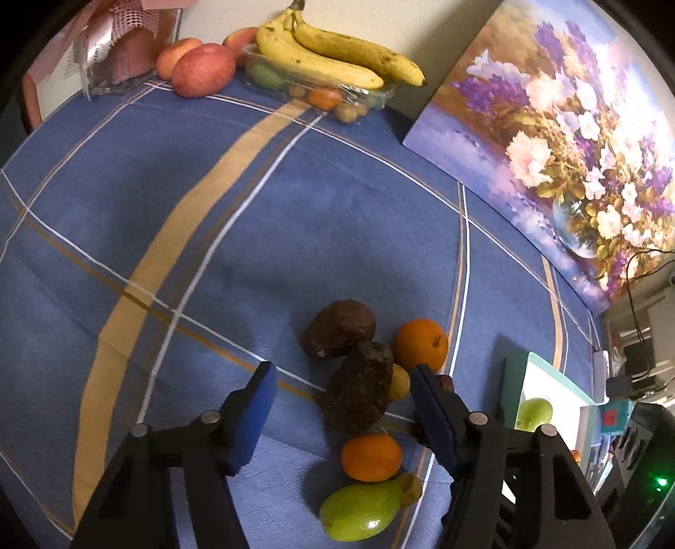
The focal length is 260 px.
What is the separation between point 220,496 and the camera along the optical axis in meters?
0.04

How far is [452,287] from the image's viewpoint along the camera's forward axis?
0.22m

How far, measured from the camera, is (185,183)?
0.16 metres

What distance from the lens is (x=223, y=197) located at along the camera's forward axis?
16.9cm

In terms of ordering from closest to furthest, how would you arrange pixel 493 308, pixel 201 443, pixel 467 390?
1. pixel 201 443
2. pixel 467 390
3. pixel 493 308

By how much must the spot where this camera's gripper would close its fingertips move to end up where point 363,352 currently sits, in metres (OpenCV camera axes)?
(0.012, -0.006, 0.001)

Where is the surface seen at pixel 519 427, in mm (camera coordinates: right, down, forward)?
(167, 122, 177)

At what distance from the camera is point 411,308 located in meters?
0.19

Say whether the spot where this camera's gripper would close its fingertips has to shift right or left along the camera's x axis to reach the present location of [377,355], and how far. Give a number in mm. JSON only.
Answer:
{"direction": "right", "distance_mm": 19}

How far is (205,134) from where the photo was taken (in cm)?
18.2

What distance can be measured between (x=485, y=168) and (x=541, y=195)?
99mm

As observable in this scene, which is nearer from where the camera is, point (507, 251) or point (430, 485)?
point (430, 485)

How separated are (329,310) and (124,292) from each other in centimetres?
13.5

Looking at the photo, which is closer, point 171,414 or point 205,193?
point 171,414

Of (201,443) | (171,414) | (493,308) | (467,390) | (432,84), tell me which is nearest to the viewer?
(201,443)

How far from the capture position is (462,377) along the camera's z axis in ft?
0.63

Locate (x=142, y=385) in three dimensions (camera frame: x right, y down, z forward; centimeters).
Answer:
(-11.6, 5.2, 11.2)

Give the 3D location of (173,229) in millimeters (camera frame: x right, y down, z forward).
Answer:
(-116, -46, 148)

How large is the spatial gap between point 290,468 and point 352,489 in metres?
0.04

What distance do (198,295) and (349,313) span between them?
0.09 meters

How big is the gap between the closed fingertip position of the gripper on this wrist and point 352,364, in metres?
0.006

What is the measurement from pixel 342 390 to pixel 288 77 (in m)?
0.31

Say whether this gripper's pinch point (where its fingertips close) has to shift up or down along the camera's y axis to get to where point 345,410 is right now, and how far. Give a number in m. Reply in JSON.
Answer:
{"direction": "down", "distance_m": 0.026}

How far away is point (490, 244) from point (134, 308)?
0.34 meters

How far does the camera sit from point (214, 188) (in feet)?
0.55

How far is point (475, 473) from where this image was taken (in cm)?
5.1

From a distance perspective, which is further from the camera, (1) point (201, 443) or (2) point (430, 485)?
(2) point (430, 485)
